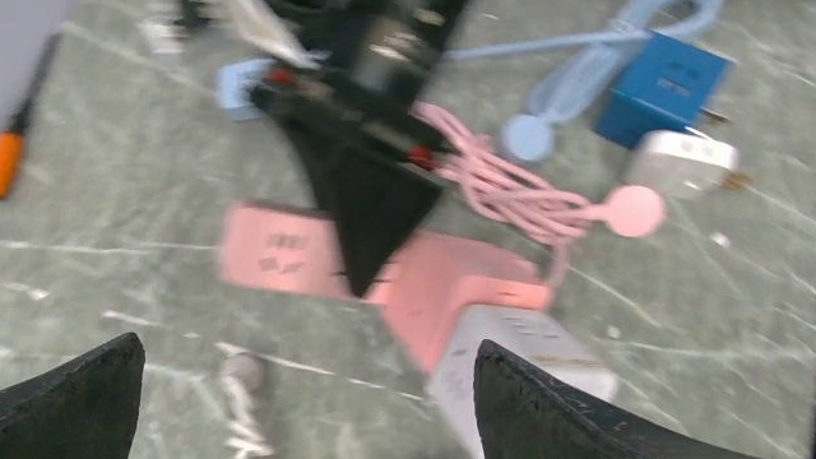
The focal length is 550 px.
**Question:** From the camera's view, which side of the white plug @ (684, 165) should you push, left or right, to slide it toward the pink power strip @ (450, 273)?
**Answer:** Right.

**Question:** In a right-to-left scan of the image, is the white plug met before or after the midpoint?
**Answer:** Before.

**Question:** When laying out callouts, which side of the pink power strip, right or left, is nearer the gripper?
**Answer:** Left.

